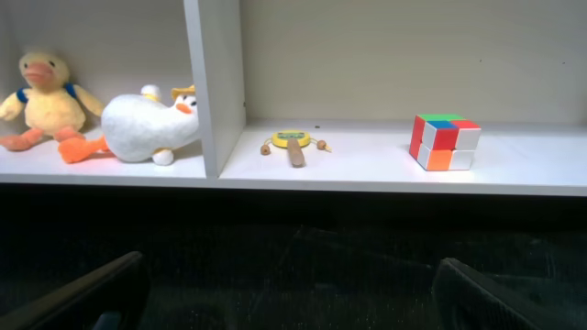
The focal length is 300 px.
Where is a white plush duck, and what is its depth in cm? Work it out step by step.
Position in the image: (146, 127)
Edge pixels: (128, 161), (129, 95)
Apparent size = √((129 − 128)² + (161 − 95)²) = 66 px
Real size ≈ 7.3 cm
Distance = focal length × real size / apparent size = 300 × 7.3 / 66 = 33.2 cm
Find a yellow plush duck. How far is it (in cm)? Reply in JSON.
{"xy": [41, 101], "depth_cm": 38.3}
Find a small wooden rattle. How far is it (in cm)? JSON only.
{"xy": [293, 145], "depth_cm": 37.5}
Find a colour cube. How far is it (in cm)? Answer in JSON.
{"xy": [443, 142], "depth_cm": 31.1}
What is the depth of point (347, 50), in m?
0.433
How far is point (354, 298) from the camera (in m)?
0.292
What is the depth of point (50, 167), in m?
0.336
